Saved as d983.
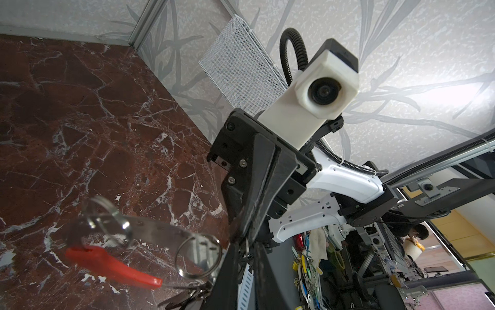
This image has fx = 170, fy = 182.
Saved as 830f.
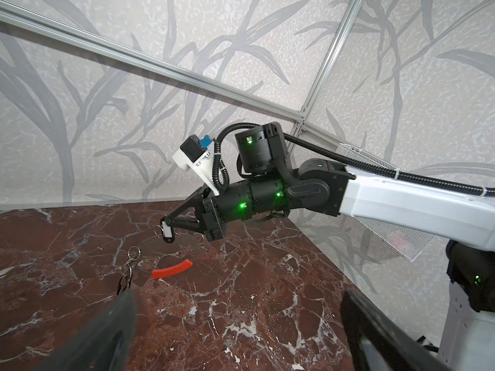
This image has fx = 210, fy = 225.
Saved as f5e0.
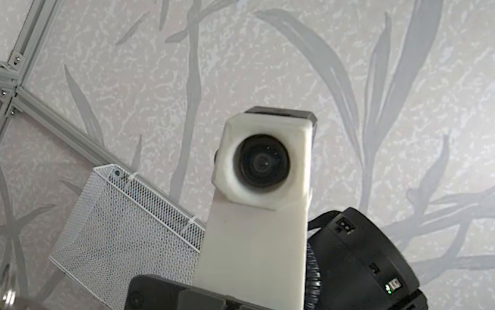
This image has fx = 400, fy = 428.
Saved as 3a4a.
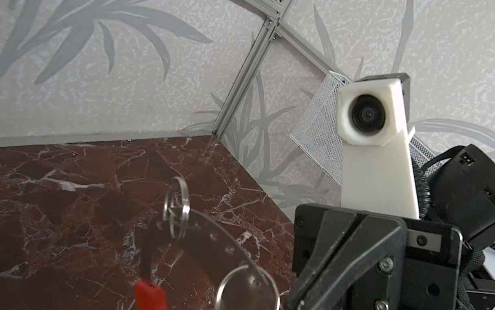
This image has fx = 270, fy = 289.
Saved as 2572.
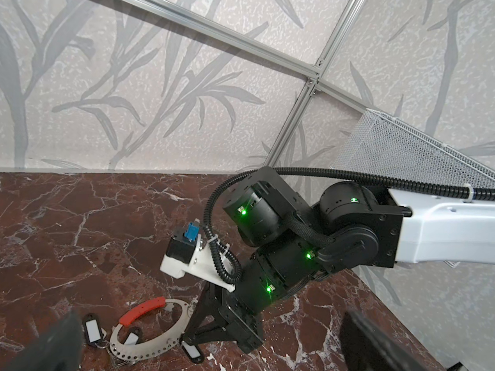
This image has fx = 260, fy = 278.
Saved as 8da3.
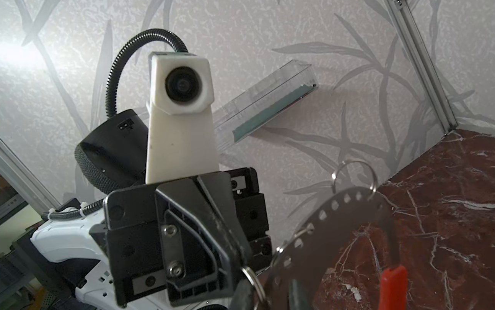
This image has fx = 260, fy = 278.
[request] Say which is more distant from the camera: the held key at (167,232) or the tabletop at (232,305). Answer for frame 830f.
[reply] the tabletop
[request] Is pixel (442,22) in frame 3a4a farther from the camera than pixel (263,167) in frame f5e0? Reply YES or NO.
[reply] YES
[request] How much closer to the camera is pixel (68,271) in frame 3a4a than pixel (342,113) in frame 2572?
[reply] 45.9 centimeters
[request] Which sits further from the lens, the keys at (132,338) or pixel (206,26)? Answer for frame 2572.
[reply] pixel (206,26)
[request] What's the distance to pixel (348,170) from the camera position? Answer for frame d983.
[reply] around 33.8 centimeters
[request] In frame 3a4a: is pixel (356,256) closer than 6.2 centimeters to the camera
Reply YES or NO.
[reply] NO
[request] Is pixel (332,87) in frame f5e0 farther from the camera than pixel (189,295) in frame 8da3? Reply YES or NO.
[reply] YES
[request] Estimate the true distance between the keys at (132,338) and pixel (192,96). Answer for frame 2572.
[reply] around 55.6 centimeters
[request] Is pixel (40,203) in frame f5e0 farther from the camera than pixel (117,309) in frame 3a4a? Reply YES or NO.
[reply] YES
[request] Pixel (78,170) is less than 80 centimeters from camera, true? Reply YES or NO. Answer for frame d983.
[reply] YES
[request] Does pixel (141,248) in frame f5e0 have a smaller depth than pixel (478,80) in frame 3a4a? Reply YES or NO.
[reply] NO
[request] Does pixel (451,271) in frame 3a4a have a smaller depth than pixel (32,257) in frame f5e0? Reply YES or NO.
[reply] YES
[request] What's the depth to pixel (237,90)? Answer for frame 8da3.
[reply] around 68.7 centimeters
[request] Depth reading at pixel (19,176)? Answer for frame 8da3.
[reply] around 68.0 centimeters
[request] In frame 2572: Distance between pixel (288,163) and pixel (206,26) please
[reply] around 57.4 centimeters
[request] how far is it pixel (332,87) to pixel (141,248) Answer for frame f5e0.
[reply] around 39.8 centimeters
